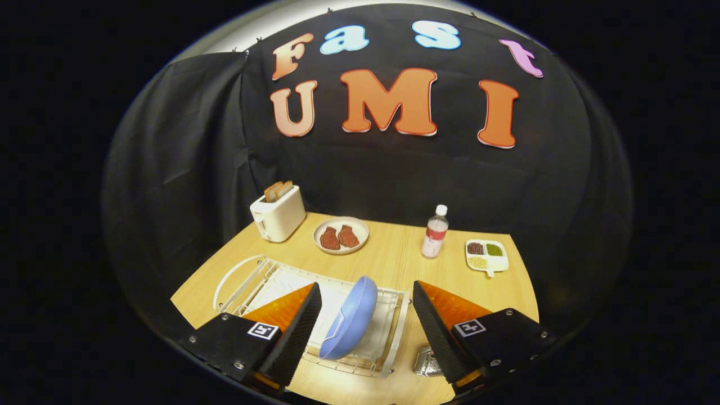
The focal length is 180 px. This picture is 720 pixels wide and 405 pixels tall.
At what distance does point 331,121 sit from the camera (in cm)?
62.5

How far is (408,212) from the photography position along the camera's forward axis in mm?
727

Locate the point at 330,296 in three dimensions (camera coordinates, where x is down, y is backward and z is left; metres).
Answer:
(0.252, -0.414, 0.089)

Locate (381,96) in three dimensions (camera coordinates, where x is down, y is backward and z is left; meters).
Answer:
(-0.449, -0.521, -0.056)

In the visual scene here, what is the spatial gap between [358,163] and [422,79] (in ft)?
1.446

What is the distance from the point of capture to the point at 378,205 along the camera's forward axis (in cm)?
75.4

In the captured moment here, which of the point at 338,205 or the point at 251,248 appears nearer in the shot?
the point at 251,248

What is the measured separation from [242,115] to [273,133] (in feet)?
0.928

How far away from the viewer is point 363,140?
634mm

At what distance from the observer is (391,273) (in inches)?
19.32

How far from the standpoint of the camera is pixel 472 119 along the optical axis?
46.9cm

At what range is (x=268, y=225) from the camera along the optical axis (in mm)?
567

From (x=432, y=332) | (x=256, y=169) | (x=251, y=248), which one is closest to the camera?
(x=432, y=332)

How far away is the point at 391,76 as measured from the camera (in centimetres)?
46.7

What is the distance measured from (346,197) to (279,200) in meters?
0.294

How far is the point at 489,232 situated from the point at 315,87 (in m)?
0.994

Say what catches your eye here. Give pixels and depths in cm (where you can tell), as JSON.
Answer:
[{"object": "white toaster", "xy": [278, 216], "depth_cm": 57.9}, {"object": "bottle", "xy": [435, 232], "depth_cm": 47.4}, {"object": "blue plate", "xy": [352, 320]}, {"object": "wooden table", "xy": [394, 264], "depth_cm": 52.1}, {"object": "white wire dish rack", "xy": [264, 281]}]
